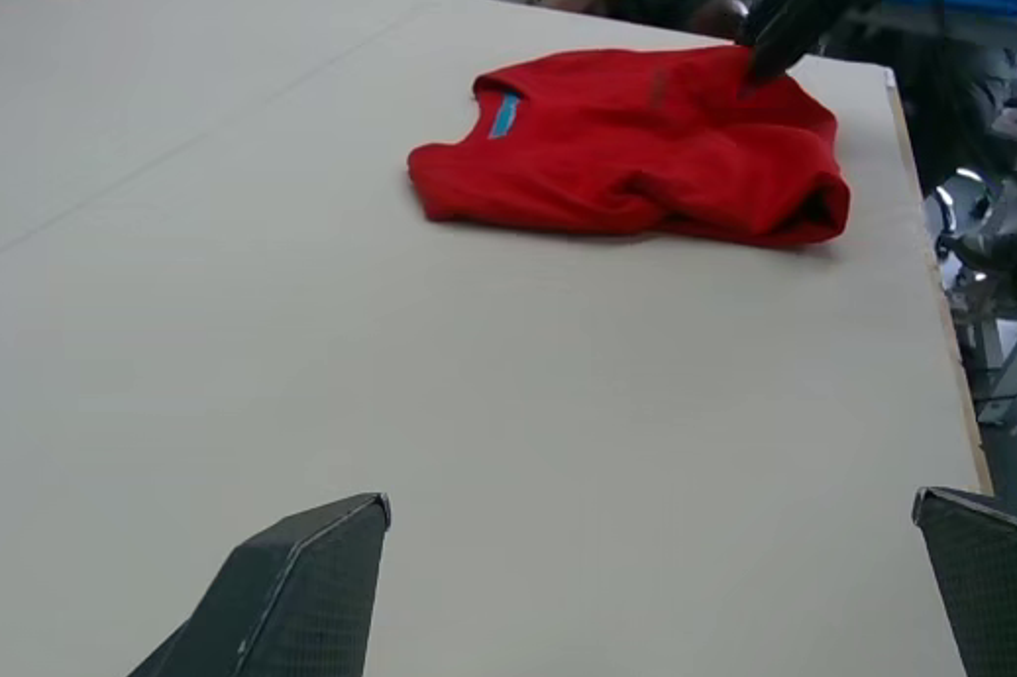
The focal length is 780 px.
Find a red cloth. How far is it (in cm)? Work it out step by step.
Location: (591, 140)
Endpoints: (476, 126), (830, 152)
Size in pixels = sqrt((830 - 476)^2 + (152 - 126)^2) = 355 px
Actual size: about 19.9 cm
Distance from the camera = focal length * actual size / size in pixels = 780 * 19.9 / 355 = 43.7 cm
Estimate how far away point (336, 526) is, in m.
0.083
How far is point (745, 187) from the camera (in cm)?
37.7
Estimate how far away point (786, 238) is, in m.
0.378
